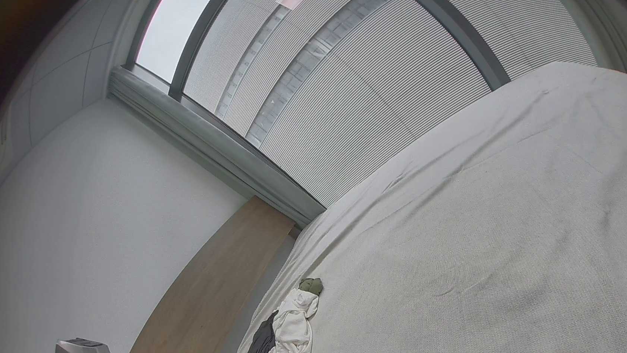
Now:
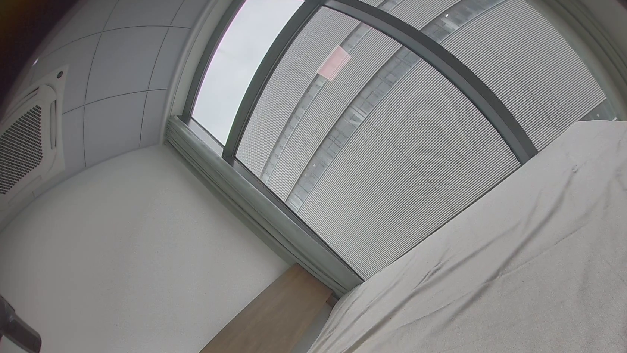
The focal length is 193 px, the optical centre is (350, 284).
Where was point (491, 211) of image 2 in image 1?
[457, 126]
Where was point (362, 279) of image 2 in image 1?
[325, 207]
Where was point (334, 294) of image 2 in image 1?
[297, 226]
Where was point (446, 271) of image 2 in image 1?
[409, 178]
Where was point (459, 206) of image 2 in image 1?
[425, 128]
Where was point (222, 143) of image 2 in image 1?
[168, 81]
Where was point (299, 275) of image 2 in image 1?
[258, 207]
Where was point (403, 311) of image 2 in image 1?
[364, 220]
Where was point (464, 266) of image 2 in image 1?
[427, 170]
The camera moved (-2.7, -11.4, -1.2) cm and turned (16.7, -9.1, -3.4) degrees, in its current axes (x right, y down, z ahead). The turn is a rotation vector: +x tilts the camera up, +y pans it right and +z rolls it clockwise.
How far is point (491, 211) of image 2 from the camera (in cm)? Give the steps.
In image 1: (457, 126)
Lens distortion: too large to triangulate
Estimated depth ≈ 62.9 cm
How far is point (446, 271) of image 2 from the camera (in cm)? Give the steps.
In image 1: (409, 178)
Lens distortion: too large to triangulate
Estimated depth ≈ 60.5 cm
